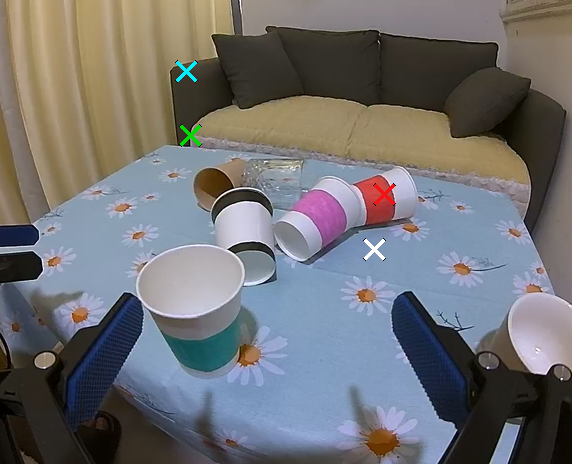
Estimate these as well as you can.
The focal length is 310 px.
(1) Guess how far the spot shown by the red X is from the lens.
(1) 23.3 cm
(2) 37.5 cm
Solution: (2)
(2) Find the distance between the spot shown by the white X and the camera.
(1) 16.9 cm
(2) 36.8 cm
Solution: (2)
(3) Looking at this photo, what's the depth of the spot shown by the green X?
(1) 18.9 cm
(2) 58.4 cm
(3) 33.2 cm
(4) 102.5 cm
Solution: (4)
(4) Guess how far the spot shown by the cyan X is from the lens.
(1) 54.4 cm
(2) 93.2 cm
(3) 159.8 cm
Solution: (2)
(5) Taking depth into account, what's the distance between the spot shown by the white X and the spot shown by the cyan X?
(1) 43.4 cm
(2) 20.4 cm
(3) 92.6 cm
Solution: (3)
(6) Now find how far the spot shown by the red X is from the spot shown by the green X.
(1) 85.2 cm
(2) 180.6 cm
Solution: (1)
